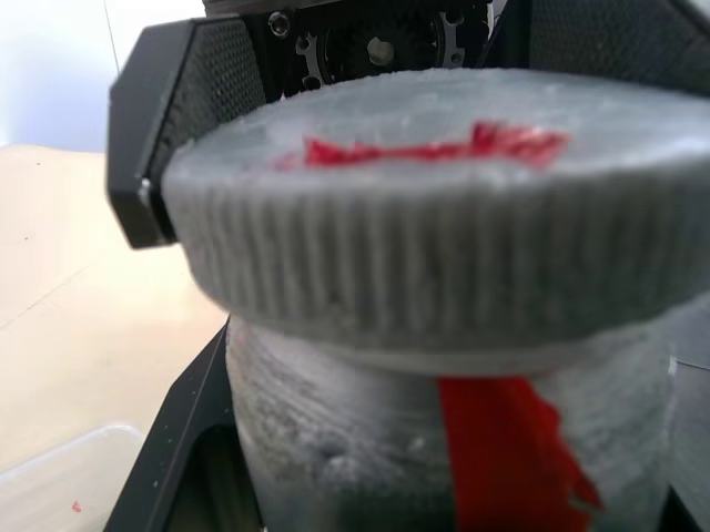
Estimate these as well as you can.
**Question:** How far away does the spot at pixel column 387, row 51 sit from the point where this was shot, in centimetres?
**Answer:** It's 10.9 centimetres away.

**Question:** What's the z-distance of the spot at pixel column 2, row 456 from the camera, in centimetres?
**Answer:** About 23.0 centimetres from the camera.

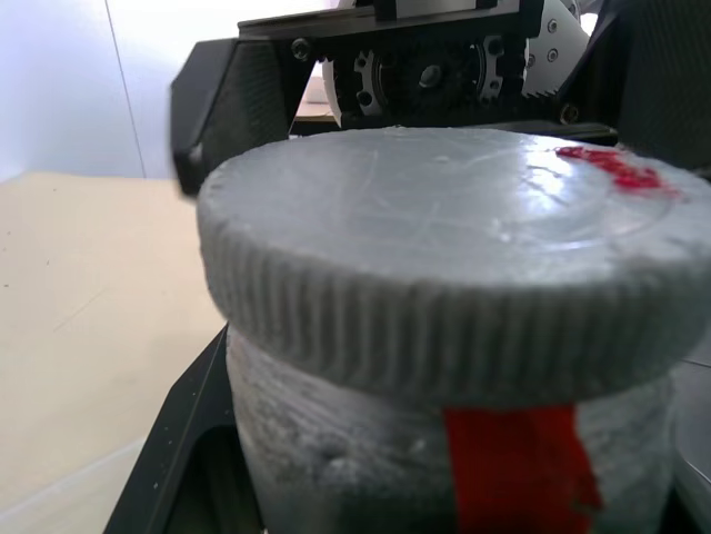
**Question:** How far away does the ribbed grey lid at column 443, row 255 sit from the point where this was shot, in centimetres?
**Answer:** It's 5.3 centimetres away.

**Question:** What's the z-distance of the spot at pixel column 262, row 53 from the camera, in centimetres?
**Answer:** About 9.4 centimetres from the camera.

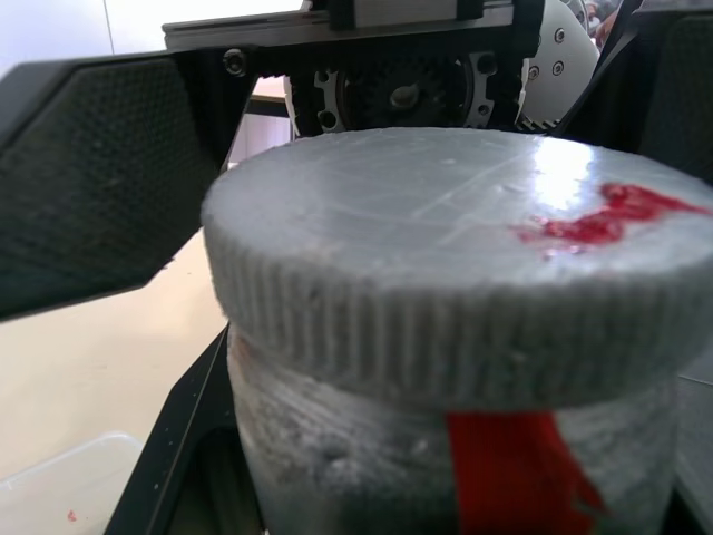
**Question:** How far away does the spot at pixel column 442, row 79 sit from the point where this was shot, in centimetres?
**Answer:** It's 10.1 centimetres away.

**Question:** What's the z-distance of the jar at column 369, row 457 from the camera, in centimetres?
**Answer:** About 5.6 centimetres from the camera.

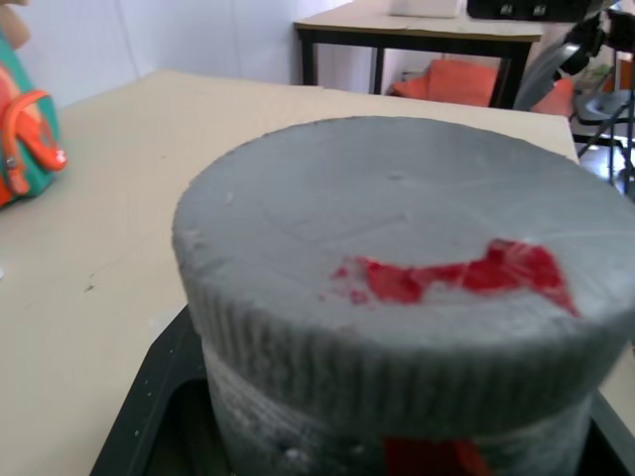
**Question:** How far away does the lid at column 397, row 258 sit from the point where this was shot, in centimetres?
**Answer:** It's 5.3 centimetres away.

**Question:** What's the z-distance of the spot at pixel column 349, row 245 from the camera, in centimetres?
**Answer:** About 5.4 centimetres from the camera.

